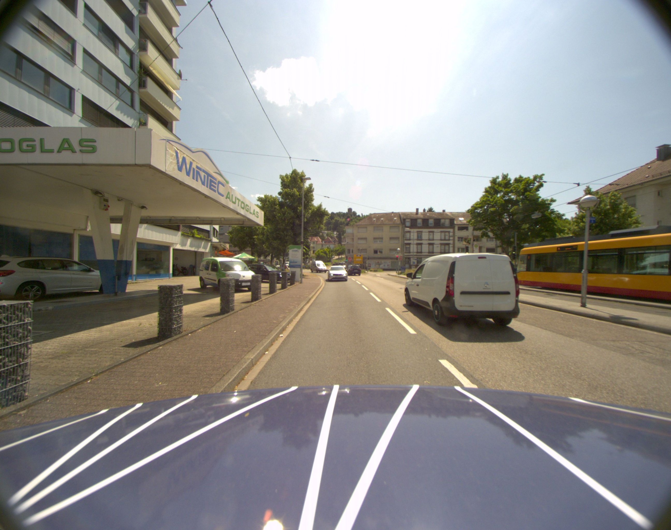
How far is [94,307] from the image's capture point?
785 cm

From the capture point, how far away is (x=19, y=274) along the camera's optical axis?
26.0ft

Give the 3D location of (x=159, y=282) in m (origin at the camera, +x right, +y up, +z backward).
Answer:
(-13.51, -1.12, -17.99)

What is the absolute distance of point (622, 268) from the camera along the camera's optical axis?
42.9 feet

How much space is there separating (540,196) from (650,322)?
21002mm

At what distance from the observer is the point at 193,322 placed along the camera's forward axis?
20.6 feet

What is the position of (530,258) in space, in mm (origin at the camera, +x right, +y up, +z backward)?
(13751, 658, -16708)

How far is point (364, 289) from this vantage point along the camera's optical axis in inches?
604

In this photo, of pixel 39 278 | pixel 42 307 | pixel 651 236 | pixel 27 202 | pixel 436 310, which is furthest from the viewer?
pixel 651 236

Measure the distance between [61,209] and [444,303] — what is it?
1621cm

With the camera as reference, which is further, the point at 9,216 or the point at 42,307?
the point at 9,216

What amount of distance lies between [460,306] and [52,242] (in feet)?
60.7

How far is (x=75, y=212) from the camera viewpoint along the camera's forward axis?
11.2 metres

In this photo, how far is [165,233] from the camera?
61.0 ft

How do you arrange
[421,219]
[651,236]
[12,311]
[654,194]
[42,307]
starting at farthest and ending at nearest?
[421,219], [654,194], [651,236], [42,307], [12,311]

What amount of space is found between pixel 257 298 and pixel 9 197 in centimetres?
1007

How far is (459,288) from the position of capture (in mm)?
4873

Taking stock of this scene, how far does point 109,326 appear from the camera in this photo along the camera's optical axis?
5620 mm

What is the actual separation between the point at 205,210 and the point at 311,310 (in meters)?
6.64

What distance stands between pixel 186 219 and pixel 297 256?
8829 millimetres

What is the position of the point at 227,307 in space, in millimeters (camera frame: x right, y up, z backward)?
(-3150, -1138, -6770)

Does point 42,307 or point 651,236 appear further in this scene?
point 651,236

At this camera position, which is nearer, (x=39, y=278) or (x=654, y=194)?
(x=39, y=278)
